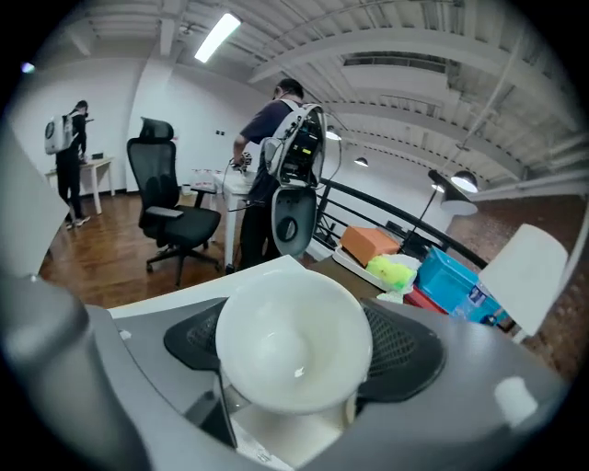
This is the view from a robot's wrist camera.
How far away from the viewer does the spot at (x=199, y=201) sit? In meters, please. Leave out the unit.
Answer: 1.102
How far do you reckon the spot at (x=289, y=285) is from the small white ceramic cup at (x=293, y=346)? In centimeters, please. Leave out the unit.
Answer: 4.5
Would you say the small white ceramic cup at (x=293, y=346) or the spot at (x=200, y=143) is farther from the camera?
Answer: spot at (x=200, y=143)
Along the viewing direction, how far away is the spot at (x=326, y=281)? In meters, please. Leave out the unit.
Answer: 0.085
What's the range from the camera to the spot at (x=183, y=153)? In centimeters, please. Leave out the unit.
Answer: 220.1
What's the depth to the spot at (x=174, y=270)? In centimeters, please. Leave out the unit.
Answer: 96.1
